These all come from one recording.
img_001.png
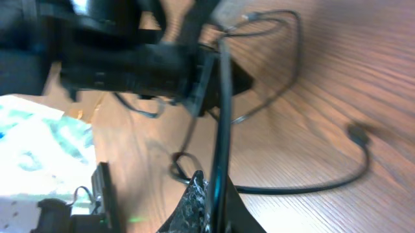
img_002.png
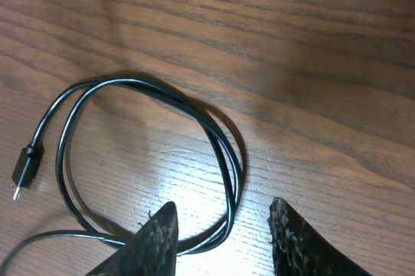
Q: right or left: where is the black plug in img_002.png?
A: Left
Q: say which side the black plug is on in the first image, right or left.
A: Right
